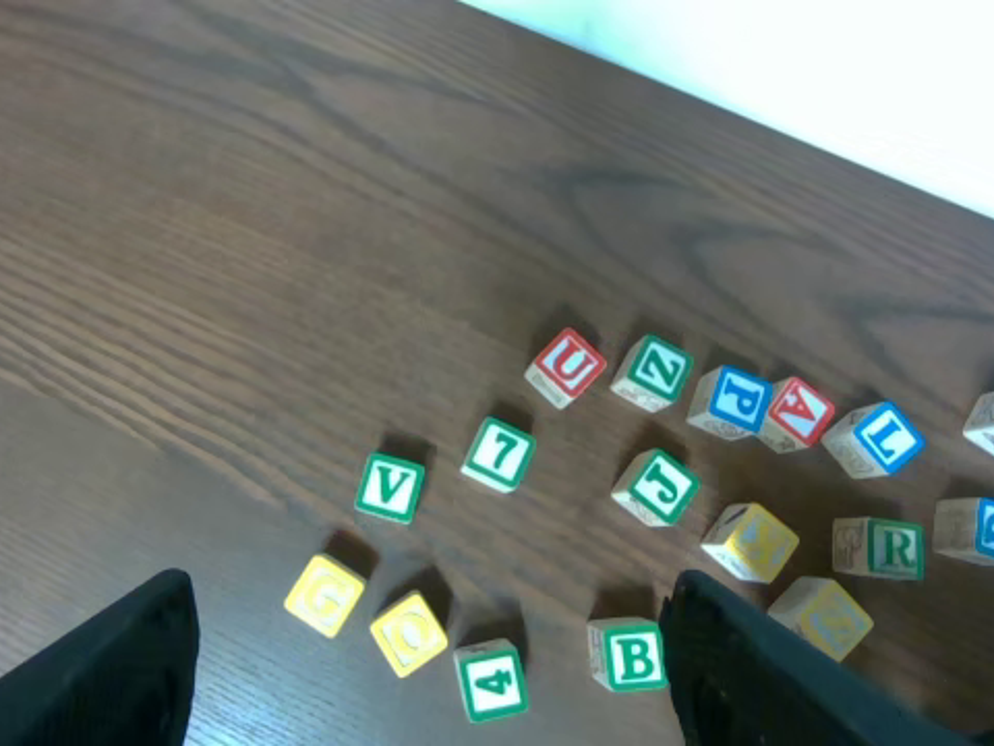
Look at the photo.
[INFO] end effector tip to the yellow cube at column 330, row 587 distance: 25.5 cm
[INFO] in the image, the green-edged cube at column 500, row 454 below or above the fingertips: above
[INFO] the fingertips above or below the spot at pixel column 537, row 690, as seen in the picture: above
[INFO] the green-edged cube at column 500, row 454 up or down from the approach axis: down
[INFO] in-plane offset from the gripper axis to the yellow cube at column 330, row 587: 4.7 cm to the left, then 17.1 cm down
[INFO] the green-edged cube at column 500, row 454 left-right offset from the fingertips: 4.0 cm to the right
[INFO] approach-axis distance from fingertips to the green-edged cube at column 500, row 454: 22.9 cm
